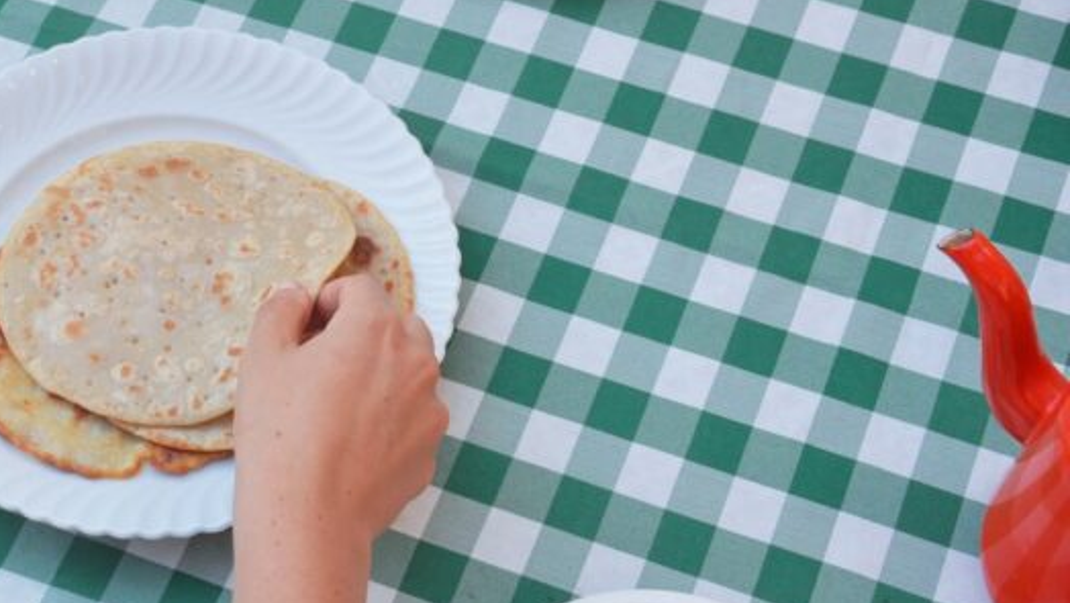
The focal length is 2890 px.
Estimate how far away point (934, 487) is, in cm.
119.7
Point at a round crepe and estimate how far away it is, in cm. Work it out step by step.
Location: (158, 272)
Edge pixels: (11, 346), (325, 191)
Span in the image = √((325 − 11)² + (346 − 191)²) = 350 px
Real span ≈ 14.7 cm
Depth = focal length × real span / span in the image = 2890 × 14.7 / 350 = 121.4 cm
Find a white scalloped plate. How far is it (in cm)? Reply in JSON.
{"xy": [62, 135], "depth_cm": 128.3}
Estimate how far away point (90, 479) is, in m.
1.18
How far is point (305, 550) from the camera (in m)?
1.08
